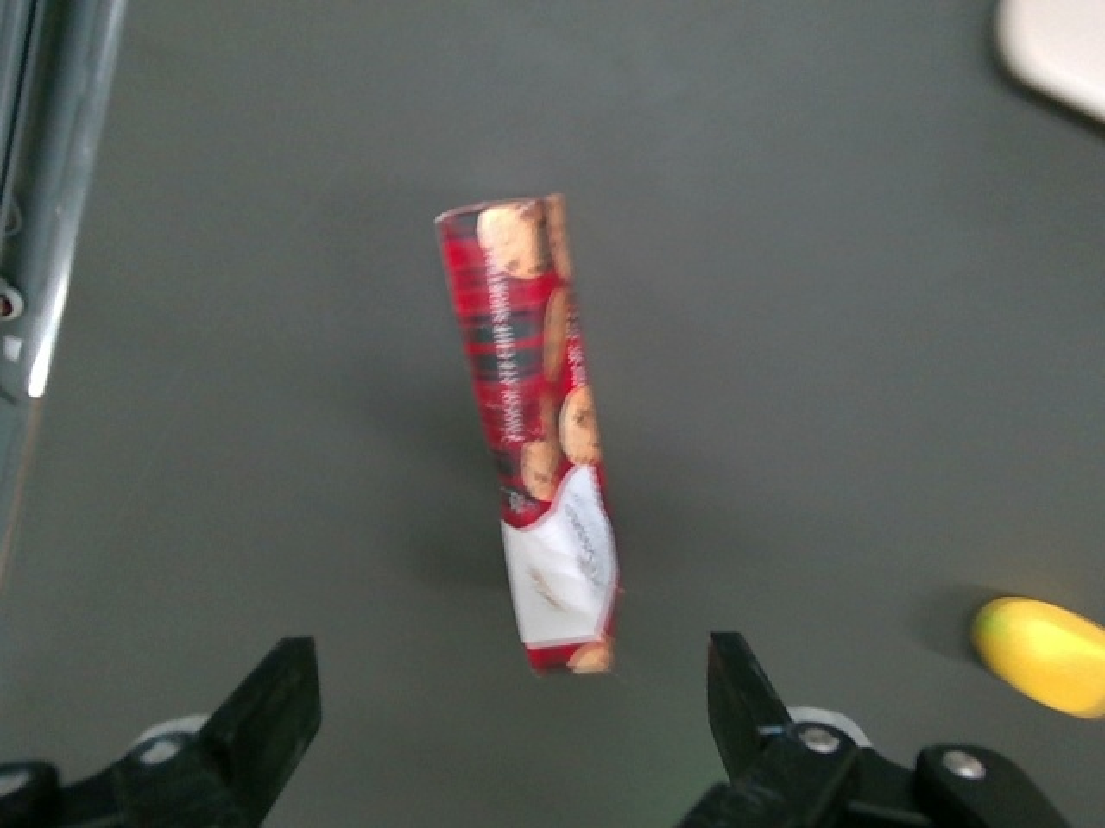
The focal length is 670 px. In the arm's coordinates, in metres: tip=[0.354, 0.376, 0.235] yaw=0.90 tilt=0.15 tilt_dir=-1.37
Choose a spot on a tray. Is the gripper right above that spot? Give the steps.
Tray: pixel (1055, 49)
Spot straight below the gripper: (569, 410)
Offset right in the picture: about 0.232 m
Offset up in the picture: about 0.176 m
Picture right, in the arm's axes = (cos(yaw), sin(yaw)) = (cos(0.90), sin(0.90)) = (0.622, 0.783)
Picture up, in the arm's axes = (-sin(yaw), cos(yaw)) = (-0.783, 0.622)
Move = offset right * picture right + offset up * picture up = 0.232 * (0.622, 0.783) + 0.176 * (-0.783, 0.622) = (0.006, 0.291) m
New position = tip + move = (0.354, 0.376) + (0.006, 0.291) = (0.360, 0.667) m
Distance to move = sqrt(0.006^2 + 0.291^2) = 0.291 m
Lined up (within 0.02 m)? 0.291 >= 0.02, so no
